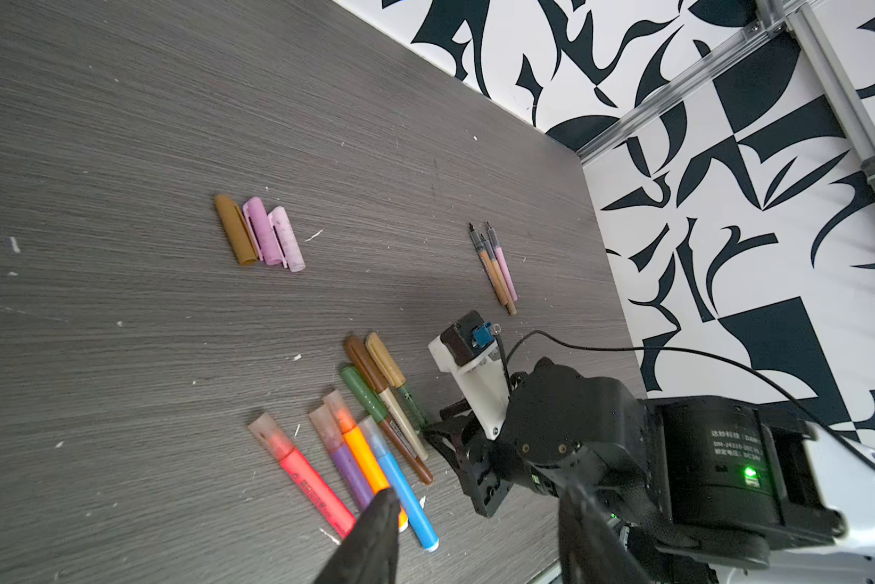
hmm, the thick markers near (x=352, y=465)... left of my hand or right?
Answer: left
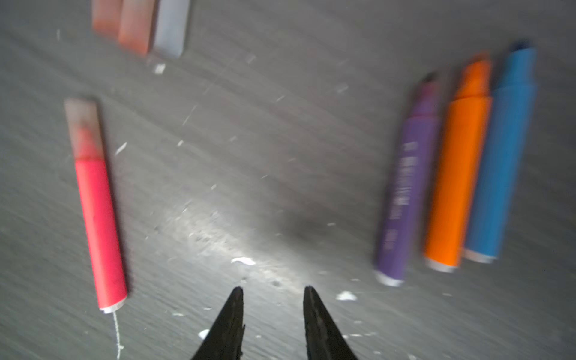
hmm, the capped pink pen near (x=100, y=218)... left of my hand or right?
Answer: left
